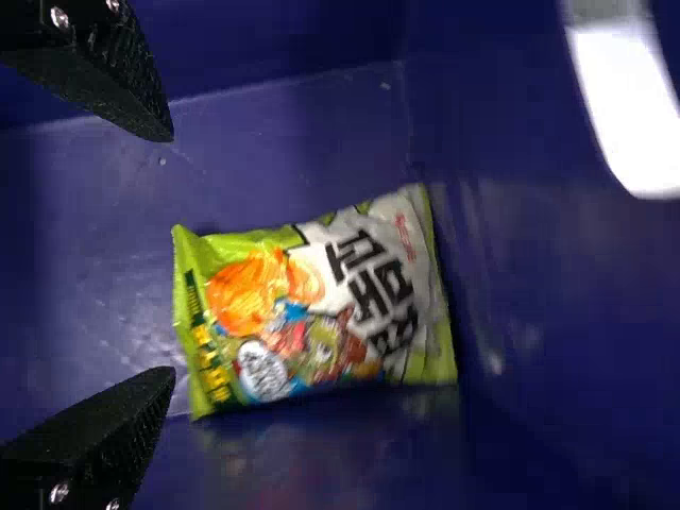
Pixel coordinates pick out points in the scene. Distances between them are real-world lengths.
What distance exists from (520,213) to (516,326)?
0.07 meters

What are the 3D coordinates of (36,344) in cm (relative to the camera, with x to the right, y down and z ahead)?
(-29.1, 8.7, 39.2)

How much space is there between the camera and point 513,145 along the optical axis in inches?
8.80

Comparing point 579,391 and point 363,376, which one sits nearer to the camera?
point 579,391

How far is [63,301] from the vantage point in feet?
1.30

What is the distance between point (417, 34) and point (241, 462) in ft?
1.15

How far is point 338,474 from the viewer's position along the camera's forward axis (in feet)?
0.78

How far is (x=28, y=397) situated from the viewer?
386 mm

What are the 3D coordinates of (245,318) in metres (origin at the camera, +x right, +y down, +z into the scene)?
(-0.080, 0.053, 0.339)

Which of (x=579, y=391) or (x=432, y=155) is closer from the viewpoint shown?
(x=579, y=391)

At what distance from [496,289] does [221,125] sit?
297 mm

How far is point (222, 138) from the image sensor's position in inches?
16.03

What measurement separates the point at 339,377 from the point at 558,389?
165 mm

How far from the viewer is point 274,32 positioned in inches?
13.97

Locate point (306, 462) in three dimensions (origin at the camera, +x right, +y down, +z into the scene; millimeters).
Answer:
(-23, 130, 256)

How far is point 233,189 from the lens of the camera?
40.2 cm

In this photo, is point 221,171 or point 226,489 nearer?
point 226,489

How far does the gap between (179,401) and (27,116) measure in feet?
1.01

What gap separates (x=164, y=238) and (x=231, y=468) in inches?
8.96

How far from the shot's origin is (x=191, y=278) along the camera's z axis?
34.8 cm

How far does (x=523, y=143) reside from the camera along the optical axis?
0.21 metres
